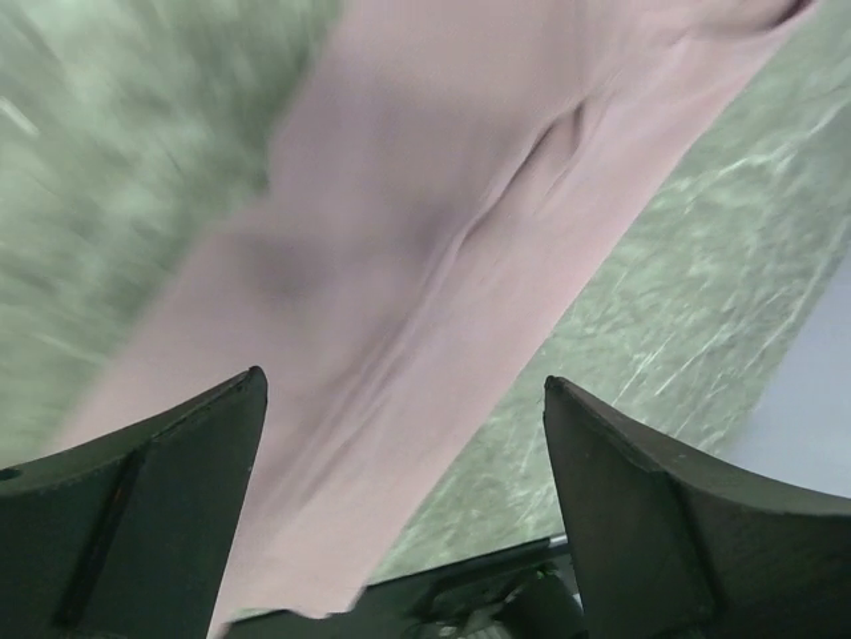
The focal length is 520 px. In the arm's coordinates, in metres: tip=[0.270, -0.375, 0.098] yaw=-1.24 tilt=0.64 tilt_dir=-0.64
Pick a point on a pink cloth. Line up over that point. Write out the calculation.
Pink cloth: pixel (471, 147)
Spot straight below the gripper: (299, 272)
Error right in the picture ≈ 0.081 m
Error up in the picture ≈ 0.042 m
Picture right, in the arm's axes = (cos(yaw), sin(yaw)) = (cos(-1.24), sin(-1.24)) = (0.325, -0.946)
Picture up, in the arm's axes = (-sin(yaw), cos(yaw)) = (0.946, 0.325)
Move = error right × picture right + error up × picture up = 0.081 × (0.325, -0.946) + 0.042 × (0.946, 0.325) = (0.066, -0.063) m
Target = tip + move = (0.270, -0.375) + (0.066, -0.063) = (0.336, -0.438) m
Distance to move = √(0.066² + (-0.063)²) = 0.091 m
Lined up already (within 0.02 m)? 0.091 ≥ 0.02, so no
